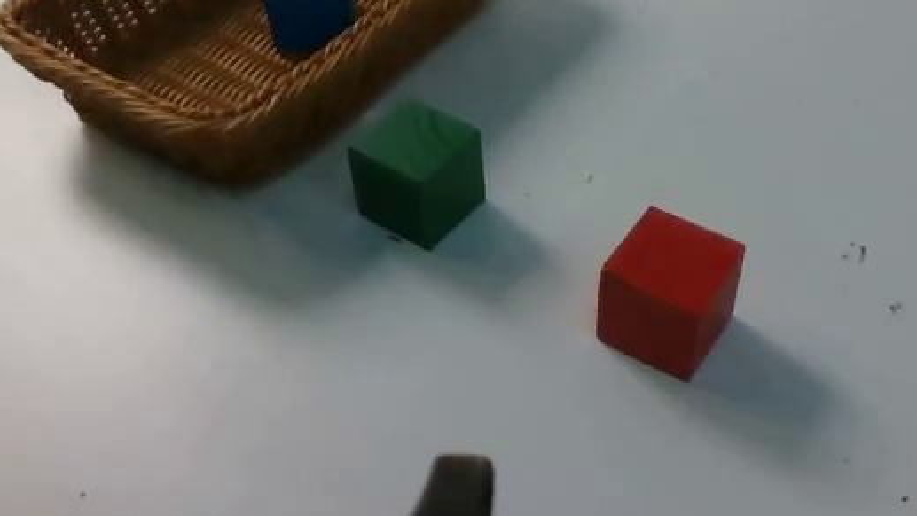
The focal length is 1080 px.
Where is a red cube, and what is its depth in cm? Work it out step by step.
Pixel: (671, 275)
Edges: (637, 357), (697, 225)
Apparent size = sqrt((697 - 637)**2 + (357 - 225)**2) = 145 px
Physical size ~ 6.7 cm
Depth = focal length * physical size / apparent size = 1080 * 6.7 / 145 = 49.9 cm
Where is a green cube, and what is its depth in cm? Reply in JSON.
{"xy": [415, 164], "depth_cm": 53.4}
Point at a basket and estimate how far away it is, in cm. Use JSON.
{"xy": [151, 36], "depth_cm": 67.9}
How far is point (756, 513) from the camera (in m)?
0.453
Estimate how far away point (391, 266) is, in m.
0.555
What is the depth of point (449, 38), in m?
0.690
